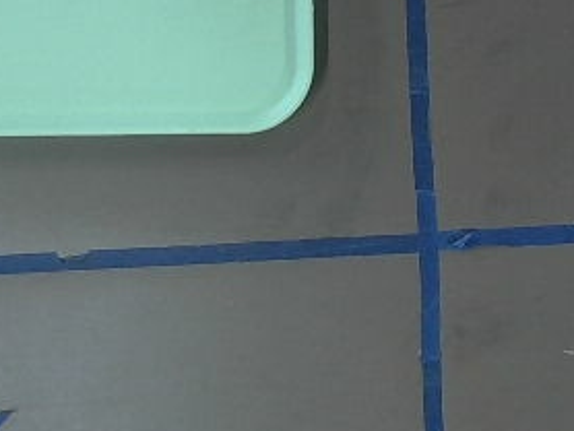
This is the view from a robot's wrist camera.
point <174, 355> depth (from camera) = 505 millimeters
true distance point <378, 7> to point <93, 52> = 144 millimeters
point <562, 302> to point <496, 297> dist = 35 millimeters
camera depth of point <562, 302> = 493 millimeters
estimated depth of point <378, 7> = 481 millimeters
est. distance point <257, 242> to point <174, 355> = 74 millimeters
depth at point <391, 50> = 483 millimeters
